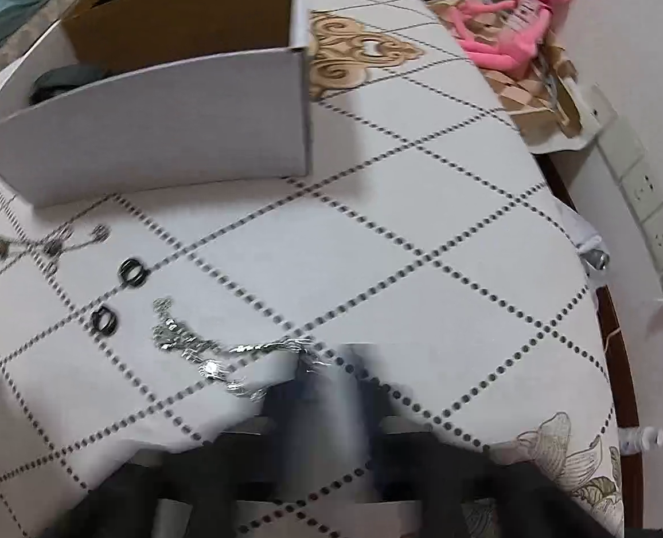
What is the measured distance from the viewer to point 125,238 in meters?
0.151

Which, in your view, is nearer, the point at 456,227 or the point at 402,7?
the point at 456,227

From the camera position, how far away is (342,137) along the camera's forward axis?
17.8cm

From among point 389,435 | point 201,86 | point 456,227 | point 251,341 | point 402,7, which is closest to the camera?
point 389,435

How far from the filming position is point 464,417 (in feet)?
0.392

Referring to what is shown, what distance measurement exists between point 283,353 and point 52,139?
0.144 metres

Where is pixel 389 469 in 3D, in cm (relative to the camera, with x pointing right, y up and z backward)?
(1.4, -4.8, -7.4)

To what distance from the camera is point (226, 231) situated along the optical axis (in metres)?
0.153

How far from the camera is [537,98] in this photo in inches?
22.46

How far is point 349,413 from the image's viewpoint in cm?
12.1

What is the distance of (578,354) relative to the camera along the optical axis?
0.418 feet

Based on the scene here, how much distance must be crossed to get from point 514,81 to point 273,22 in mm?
593

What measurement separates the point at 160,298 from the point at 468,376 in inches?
5.13

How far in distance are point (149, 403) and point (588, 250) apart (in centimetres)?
59.1

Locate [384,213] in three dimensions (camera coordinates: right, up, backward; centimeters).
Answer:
(2.4, 2.5, -15.8)

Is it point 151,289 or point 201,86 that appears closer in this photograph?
point 201,86

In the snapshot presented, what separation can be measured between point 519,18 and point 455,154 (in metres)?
0.621

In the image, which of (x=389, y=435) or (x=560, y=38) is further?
(x=560, y=38)

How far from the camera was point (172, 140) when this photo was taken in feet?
0.441

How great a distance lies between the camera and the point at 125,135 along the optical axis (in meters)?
0.126

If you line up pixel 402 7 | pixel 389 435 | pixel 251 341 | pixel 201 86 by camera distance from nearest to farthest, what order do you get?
1. pixel 389 435
2. pixel 201 86
3. pixel 251 341
4. pixel 402 7

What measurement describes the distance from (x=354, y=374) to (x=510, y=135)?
16.6 cm

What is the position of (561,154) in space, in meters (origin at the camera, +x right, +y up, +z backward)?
(0.495, 0.244, -0.616)
